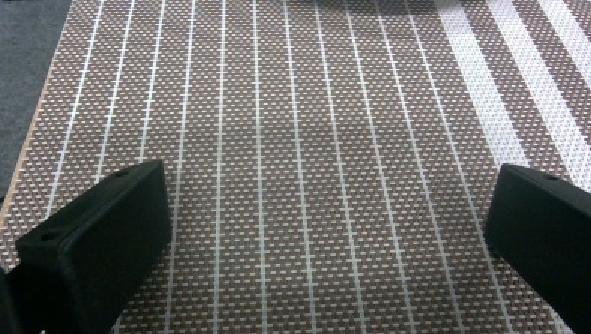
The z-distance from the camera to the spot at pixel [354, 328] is 8.5 centimetres.
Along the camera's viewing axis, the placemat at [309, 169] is 10.3 centimetres out.
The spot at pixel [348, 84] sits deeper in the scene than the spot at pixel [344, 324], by 3.3 centimetres.
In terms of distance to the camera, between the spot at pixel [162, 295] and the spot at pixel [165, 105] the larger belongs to the spot at pixel [165, 105].
